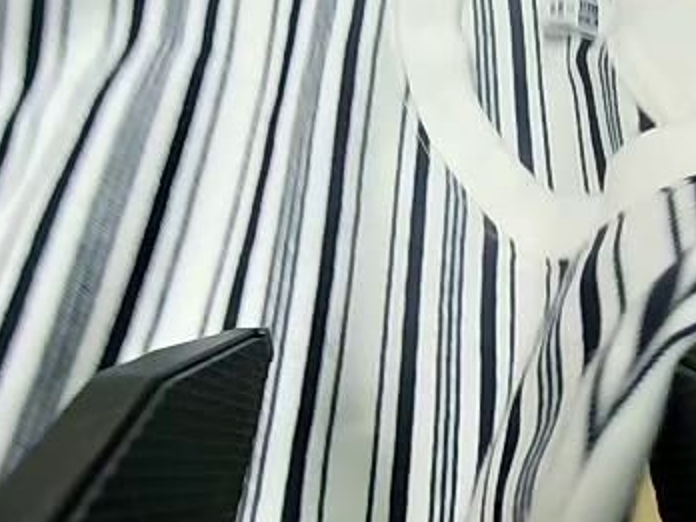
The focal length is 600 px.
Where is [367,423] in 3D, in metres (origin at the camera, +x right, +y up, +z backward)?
(0.004, -0.035, -0.131)

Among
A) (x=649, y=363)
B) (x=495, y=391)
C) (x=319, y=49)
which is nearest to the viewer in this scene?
(x=649, y=363)

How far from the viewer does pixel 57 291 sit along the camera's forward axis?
5.61 inches

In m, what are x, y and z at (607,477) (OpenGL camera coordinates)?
(0.032, -0.027, -0.069)

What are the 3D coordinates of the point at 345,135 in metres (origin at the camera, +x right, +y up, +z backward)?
(0.000, 0.032, -0.159)

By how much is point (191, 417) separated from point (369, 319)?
0.068 metres

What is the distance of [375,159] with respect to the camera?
0.156m

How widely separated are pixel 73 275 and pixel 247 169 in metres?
0.044

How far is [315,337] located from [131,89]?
7.8 centimetres

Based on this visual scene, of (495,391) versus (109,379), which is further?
(495,391)

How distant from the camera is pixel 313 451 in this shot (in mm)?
129

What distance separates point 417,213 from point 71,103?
87 mm

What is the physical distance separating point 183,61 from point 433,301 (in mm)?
89

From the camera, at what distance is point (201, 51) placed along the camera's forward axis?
0.170m

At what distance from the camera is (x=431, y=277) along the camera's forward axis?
0.141 metres

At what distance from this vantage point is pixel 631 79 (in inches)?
6.02

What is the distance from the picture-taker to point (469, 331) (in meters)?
0.135

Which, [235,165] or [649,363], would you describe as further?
[235,165]

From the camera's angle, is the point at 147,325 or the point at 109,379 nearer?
the point at 109,379

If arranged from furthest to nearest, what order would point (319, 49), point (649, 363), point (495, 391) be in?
point (319, 49) → point (495, 391) → point (649, 363)

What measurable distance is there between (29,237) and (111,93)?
0.042 meters

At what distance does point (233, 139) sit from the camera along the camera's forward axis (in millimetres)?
160

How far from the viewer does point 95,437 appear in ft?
0.216
